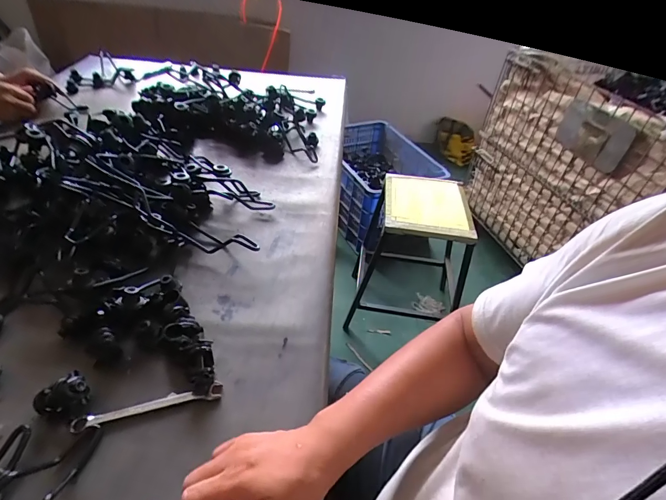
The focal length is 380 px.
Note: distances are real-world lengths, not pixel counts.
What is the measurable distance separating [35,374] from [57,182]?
0.288 meters

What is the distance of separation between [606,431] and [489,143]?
1.662 meters

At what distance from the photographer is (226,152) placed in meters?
0.932

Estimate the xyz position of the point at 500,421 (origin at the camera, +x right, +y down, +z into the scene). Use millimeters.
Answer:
(124, 128, 282)

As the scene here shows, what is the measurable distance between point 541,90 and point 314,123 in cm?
90.6

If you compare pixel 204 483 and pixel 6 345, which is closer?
pixel 204 483

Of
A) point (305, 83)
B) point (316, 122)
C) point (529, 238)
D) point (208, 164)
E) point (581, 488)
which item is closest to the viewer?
point (581, 488)

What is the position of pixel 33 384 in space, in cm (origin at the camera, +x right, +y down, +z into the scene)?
(-37.0, 16.6, 46.8)

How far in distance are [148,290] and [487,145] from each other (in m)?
1.553

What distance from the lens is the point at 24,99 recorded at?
0.909 metres

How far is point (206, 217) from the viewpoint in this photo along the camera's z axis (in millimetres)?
734

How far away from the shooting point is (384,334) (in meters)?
1.458

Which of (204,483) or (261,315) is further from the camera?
(261,315)

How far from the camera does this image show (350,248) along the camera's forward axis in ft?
5.759

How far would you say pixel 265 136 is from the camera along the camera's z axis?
2.911 ft

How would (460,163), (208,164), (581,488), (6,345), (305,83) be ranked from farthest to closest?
(460,163)
(305,83)
(208,164)
(6,345)
(581,488)

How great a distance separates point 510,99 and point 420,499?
1580mm

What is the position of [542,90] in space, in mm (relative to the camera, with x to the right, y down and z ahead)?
(761, -580, 1381)

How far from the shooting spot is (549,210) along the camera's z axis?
1.412m

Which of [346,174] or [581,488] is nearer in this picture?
[581,488]

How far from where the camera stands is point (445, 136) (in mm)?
2522

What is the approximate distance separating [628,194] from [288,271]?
3.576ft

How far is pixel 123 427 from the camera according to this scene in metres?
0.440
